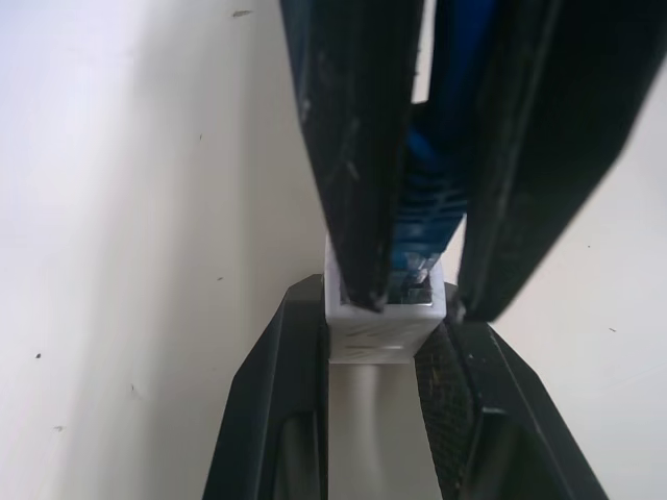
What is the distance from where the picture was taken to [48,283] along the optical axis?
0.345 ft

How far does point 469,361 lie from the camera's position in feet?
0.214

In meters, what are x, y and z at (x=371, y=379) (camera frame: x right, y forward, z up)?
(0.009, 0.096, -0.030)

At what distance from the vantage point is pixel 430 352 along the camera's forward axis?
78mm

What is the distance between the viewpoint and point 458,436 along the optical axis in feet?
0.212

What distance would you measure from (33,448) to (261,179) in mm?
85

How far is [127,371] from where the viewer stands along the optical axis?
0.325 feet

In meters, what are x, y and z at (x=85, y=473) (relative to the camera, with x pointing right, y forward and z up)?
(-0.056, 0.092, -0.051)

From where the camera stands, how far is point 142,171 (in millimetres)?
117

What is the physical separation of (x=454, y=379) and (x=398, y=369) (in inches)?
1.23

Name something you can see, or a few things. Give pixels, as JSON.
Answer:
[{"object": "white coupler", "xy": [384, 315]}]

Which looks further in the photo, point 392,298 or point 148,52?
point 148,52

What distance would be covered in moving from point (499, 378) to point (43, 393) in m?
0.102

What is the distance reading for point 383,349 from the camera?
0.086 m

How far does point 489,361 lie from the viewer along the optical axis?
65 millimetres

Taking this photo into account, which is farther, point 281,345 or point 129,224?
point 129,224

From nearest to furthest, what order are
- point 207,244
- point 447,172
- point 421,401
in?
point 447,172
point 421,401
point 207,244

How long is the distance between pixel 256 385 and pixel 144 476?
53 mm
